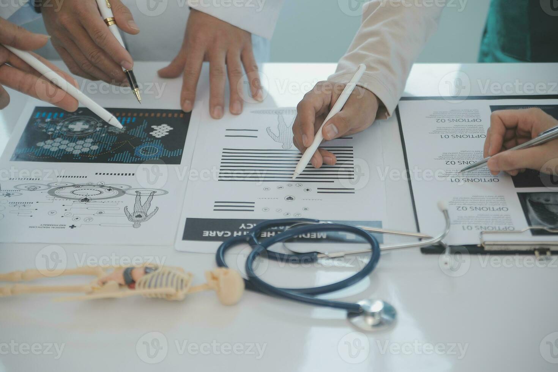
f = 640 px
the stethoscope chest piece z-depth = 71.9 cm
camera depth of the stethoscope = 73.2 cm
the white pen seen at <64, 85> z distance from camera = 88.1 cm
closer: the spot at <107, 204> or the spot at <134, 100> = the spot at <107, 204>
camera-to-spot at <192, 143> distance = 93.0 cm
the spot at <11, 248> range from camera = 80.3 cm
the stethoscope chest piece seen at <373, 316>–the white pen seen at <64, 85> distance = 51.6 cm
